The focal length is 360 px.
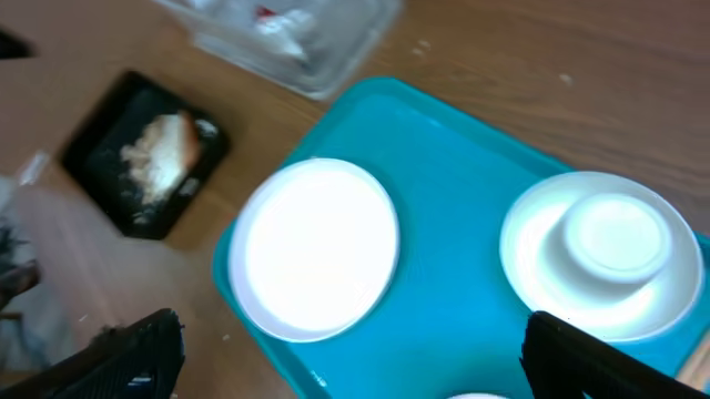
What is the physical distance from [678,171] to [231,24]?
450mm

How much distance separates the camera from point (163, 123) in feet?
1.748

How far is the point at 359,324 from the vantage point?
0.332m

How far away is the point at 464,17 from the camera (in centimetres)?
42.1

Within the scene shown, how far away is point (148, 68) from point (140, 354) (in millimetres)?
675

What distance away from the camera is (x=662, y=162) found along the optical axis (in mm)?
294

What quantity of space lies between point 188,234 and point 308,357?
22.5 centimetres

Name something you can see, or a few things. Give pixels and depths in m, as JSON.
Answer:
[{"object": "small cup", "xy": [616, 232], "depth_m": 0.212}, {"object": "large white plate", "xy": [316, 244], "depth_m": 0.374}]

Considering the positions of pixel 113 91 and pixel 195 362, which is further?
pixel 113 91

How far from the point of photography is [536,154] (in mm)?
320

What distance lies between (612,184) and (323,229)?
0.829ft

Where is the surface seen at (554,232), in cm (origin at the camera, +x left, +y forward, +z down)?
(-13.8, 24.3, 2.3)

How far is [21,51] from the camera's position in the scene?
0.304 meters

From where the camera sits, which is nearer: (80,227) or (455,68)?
(455,68)

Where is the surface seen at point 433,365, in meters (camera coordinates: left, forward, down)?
(-0.068, 0.299, 0.139)

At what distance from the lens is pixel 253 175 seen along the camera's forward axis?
44.7 cm

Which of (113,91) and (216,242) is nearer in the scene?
(216,242)

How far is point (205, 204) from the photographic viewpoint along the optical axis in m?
0.458
